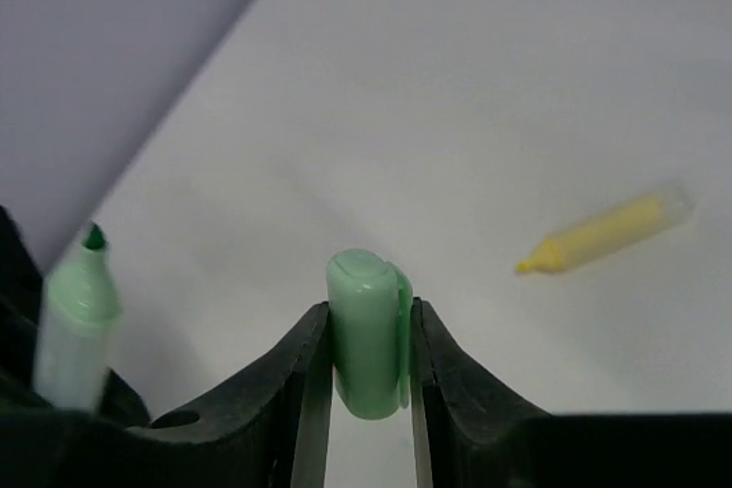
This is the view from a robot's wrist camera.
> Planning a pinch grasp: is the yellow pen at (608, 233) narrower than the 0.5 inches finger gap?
No
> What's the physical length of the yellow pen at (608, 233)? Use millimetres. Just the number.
104
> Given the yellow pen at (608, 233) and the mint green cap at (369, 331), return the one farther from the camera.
yellow pen
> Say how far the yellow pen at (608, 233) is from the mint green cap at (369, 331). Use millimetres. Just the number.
221
